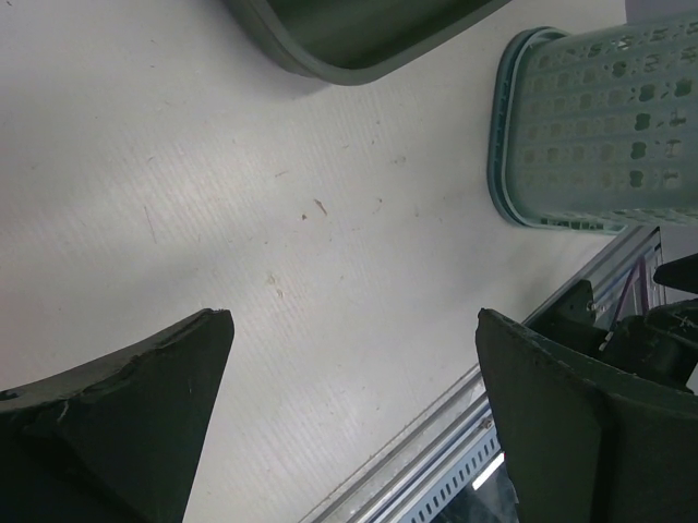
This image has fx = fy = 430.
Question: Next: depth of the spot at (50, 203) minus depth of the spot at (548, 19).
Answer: About -206 millimeters.

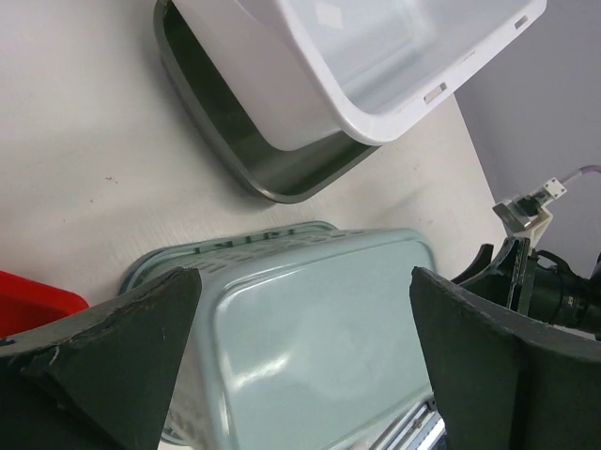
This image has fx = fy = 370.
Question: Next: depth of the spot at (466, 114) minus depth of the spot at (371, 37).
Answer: About 209 millimeters.

